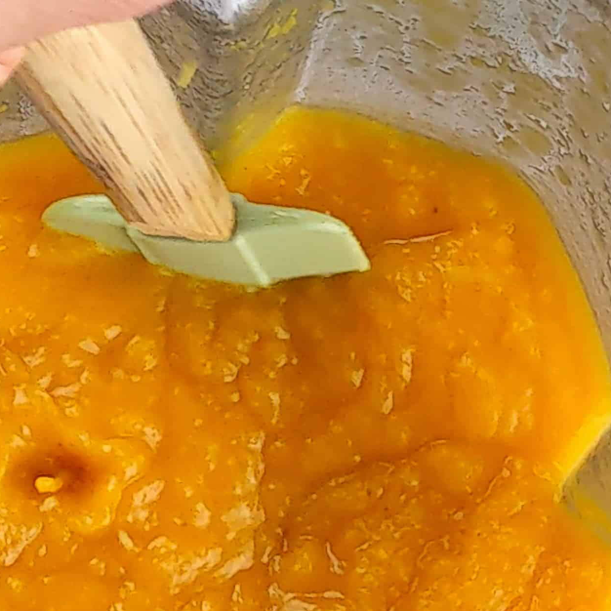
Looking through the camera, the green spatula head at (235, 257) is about 0.282 m away.
